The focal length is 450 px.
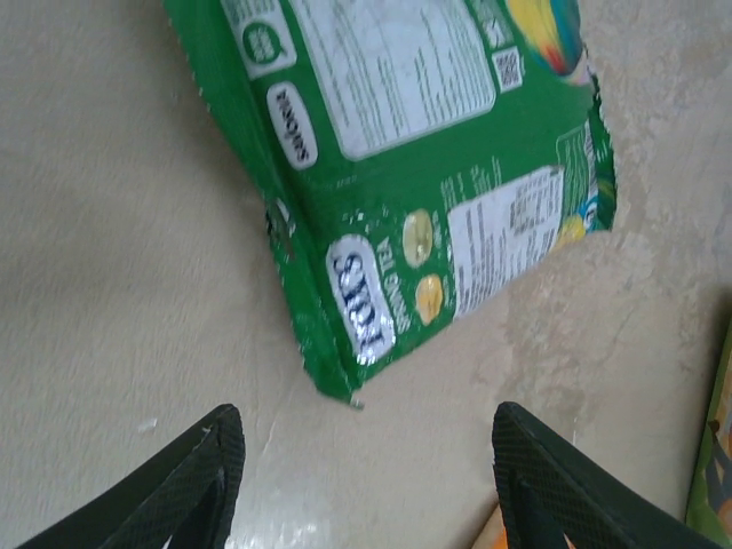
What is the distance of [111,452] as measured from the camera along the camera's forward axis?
0.119 metres

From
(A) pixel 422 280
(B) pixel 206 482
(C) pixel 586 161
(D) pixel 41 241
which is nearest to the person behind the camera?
(B) pixel 206 482

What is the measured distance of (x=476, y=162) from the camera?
0.147 m

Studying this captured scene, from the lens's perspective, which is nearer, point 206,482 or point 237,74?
point 206,482

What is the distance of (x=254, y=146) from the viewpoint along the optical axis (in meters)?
0.117

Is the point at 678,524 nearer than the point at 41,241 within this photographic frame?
Yes

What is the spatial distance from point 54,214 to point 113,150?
21 millimetres

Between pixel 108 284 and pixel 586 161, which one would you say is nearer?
pixel 108 284

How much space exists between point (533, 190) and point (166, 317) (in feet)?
0.436

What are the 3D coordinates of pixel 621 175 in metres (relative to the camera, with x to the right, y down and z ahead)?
(0.147, -0.054, 0.249)

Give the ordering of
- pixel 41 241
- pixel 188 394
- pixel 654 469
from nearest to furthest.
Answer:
1. pixel 41 241
2. pixel 188 394
3. pixel 654 469

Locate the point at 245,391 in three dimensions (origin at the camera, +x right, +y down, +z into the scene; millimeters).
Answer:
(-36, 37, 139)

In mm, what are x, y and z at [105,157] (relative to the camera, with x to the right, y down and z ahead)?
(-65, -29, 113)

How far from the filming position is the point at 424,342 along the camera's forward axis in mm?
164

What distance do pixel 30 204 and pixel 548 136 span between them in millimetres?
162

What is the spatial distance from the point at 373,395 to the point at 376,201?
0.075 metres

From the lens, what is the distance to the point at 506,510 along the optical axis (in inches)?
3.41

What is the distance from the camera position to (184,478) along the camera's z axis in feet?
0.227

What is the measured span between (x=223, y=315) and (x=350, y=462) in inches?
2.93

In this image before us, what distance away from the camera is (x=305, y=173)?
0.405 feet

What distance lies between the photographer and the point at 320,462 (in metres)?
0.156

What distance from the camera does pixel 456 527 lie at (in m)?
0.199

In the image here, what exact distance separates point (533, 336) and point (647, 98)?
6.38 inches
